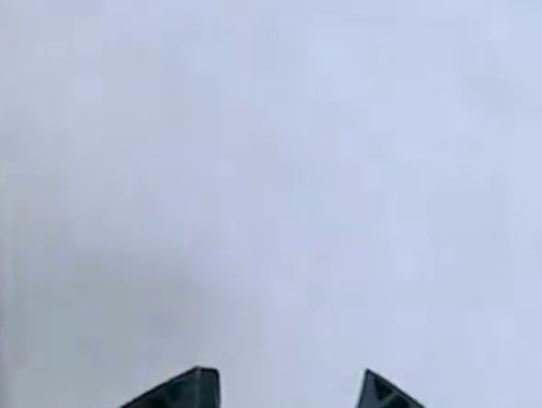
depth to the spot at pixel (x=421, y=70) (inches): 6.9
the spot at pixel (x=333, y=87) camera depth (inches): 7.0
distance from the spot at pixel (x=495, y=164) to the spot at pixel (x=478, y=232) (inches): 0.6
camera depth of the spot at pixel (x=495, y=164) (inches): 6.8
the spot at pixel (x=471, y=94)–the spot at pixel (x=180, y=225) distance (inches): 2.6
the spot at pixel (x=151, y=342)–the spot at pixel (x=333, y=87) distance (inches): 2.6
camera depth of the spot at pixel (x=180, y=225) (inches): 7.0
